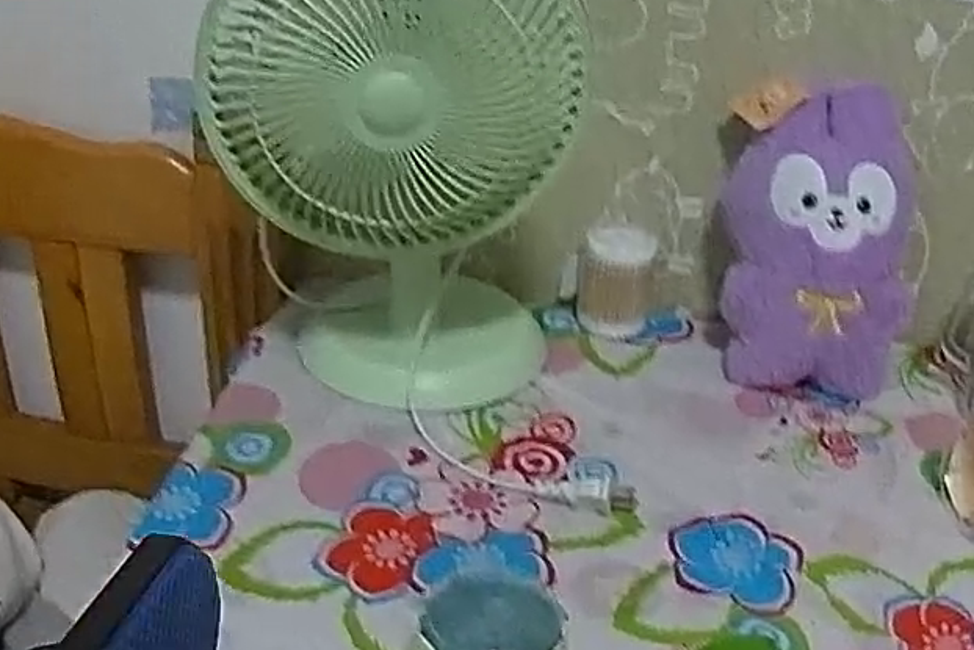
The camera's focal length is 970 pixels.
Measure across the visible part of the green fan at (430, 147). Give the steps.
Actual size ≈ 20.4 cm
Endpoints: (198, 110), (557, 168)
Apparent size = √((557 - 198)² + (168 - 110)²) = 364 px
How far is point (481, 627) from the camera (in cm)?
35.8
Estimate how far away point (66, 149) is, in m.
0.669
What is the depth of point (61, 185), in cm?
68.1
